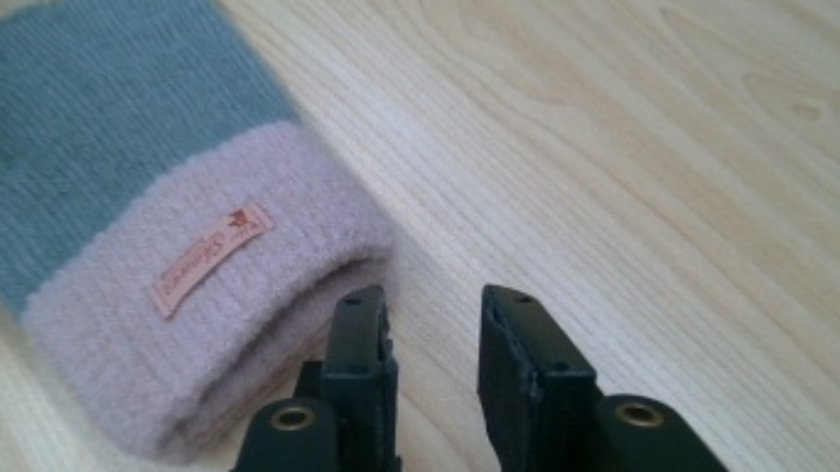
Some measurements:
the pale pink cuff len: 78 millimetres
